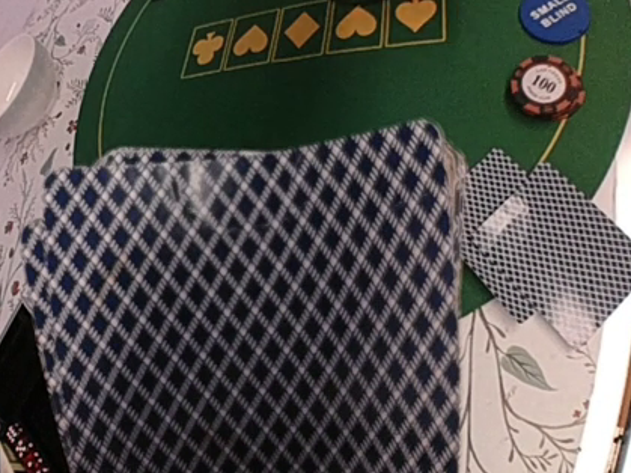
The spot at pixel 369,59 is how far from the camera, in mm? 337 mm
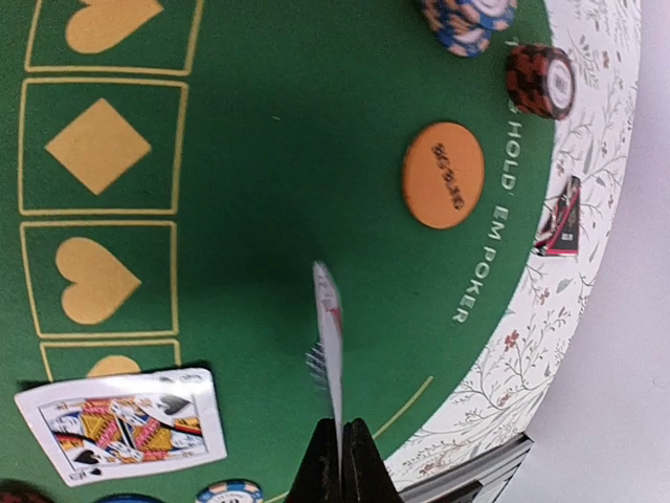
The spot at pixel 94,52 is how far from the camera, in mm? 79 mm
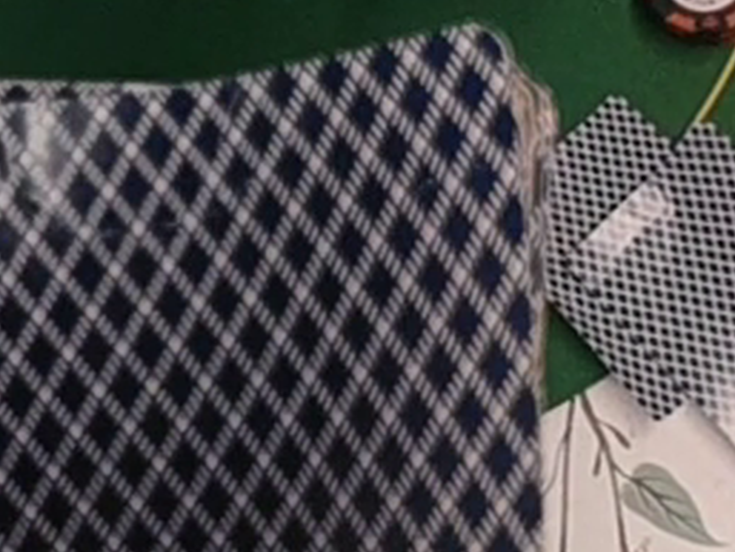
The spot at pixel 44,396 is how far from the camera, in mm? 63 mm
